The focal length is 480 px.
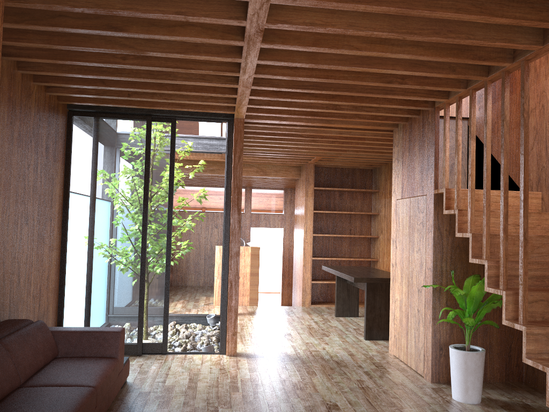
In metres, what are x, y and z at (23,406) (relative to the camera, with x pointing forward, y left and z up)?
(2.34, 1.28, -0.97)

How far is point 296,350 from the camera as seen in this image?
4831mm

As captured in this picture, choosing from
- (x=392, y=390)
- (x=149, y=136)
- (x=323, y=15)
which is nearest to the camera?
(x=323, y=15)

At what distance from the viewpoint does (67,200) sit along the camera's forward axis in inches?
174

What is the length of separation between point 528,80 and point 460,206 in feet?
3.59

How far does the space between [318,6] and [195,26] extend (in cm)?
79

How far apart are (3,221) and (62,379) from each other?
1183mm

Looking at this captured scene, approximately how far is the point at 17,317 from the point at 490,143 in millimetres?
3619

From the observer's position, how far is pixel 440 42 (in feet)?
9.47

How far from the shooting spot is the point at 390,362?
4.49m

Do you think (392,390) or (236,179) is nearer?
(392,390)

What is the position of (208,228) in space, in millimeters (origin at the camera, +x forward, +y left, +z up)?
(9934, 1547, -419)

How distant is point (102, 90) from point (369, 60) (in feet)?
7.37

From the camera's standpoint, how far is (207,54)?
298 cm

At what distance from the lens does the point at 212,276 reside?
991 cm

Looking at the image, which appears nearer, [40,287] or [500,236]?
[500,236]

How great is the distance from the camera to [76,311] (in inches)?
174

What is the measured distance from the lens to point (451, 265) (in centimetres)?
397

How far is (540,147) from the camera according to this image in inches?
154

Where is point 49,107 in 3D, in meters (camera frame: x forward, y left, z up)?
(3.99, 1.96, 0.85)

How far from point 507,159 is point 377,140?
2648 millimetres

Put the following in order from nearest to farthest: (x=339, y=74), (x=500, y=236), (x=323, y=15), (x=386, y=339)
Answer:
(x=323, y=15) → (x=500, y=236) → (x=339, y=74) → (x=386, y=339)

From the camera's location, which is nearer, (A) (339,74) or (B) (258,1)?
(B) (258,1)
